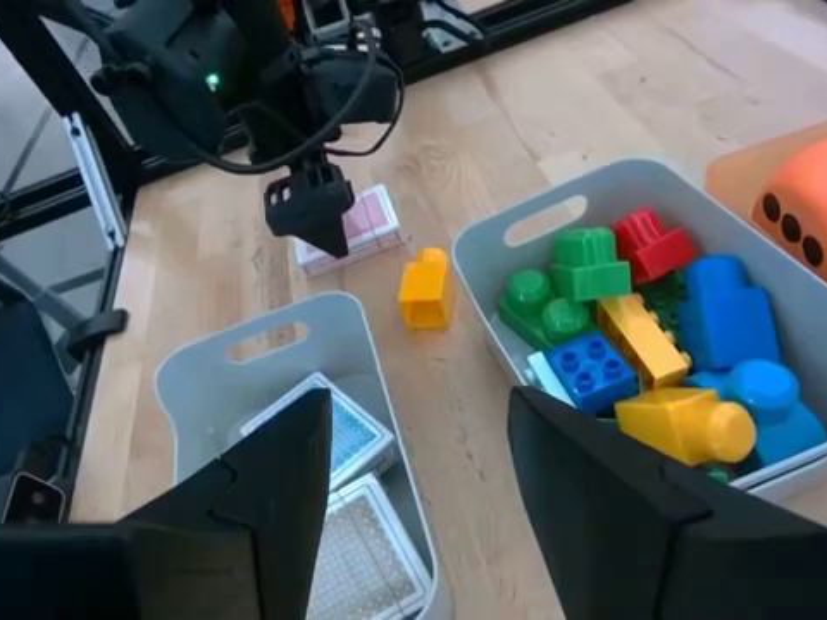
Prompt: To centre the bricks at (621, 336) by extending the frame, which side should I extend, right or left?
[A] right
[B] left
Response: A

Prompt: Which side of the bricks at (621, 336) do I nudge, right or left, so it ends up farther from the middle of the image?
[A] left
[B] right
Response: A

